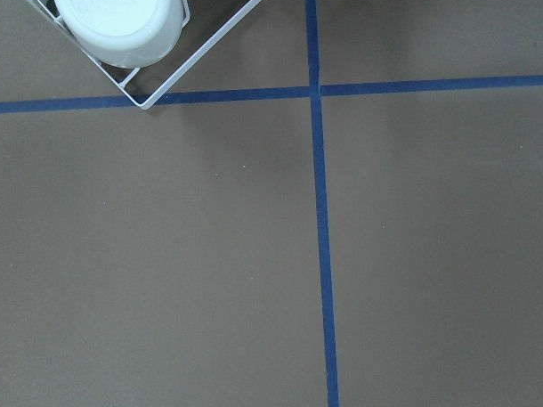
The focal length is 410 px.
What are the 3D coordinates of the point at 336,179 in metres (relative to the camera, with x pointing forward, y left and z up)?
(0.364, -0.057, 0.021)

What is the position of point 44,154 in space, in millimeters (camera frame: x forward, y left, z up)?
(354, 193, 42)

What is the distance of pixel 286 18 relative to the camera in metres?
0.360

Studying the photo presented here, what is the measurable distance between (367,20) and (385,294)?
0.241 m

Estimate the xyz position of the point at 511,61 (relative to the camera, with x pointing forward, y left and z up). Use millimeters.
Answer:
(368, -215, 127)

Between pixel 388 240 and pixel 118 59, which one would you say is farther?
pixel 388 240

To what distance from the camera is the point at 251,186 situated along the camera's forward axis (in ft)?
1.184

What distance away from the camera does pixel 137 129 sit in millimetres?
357

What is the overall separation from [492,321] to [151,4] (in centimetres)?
36.9

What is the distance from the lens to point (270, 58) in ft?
1.181

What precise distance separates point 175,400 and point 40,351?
0.123 meters

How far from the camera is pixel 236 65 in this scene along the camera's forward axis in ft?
1.177

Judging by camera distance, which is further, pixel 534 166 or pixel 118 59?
pixel 534 166

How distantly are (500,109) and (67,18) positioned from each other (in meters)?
0.347

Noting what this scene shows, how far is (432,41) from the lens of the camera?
1.198 feet

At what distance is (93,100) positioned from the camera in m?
0.355

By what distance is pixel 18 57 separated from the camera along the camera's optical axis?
1.154 ft

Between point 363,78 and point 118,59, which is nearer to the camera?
point 118,59

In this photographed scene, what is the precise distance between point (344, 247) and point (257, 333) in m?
0.108

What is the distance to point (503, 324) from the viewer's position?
1.216 feet

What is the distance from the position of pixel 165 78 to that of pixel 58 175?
123mm
